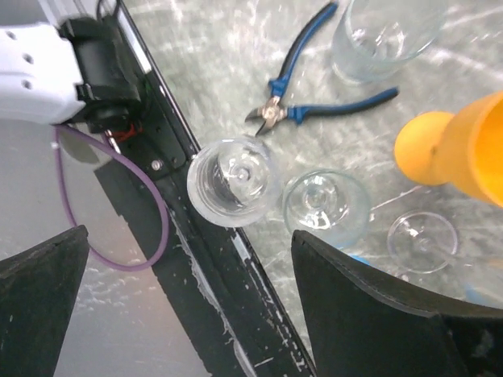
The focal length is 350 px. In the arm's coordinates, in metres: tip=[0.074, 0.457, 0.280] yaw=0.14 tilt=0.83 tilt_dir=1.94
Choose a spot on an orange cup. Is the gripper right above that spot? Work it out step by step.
Orange cup: pixel (469, 149)
Going straight down, the gripper lands at: (225, 210)
Offset right in the image ≈ 0.148 m
Offset up in the image ≈ 0.039 m
Image right, in the arm's axes = (cos(yaw), sin(yaw)) = (cos(0.14), sin(0.14)) = (0.990, 0.140)
Image up, in the arm's axes = (-sin(yaw), cos(yaw)) = (-0.140, 0.990)
Move = offset right · image right + offset up · image up = 0.148 · (0.990, 0.140) + 0.039 · (-0.140, 0.990) = (0.141, 0.059) m
New position = tip + move = (0.074, 0.457) + (0.141, 0.059) = (0.215, 0.516) m
Distance to move = √(0.141² + 0.059²) = 0.153 m
Lined up (within 0.02 m)? 0.153 ≥ 0.02, so no
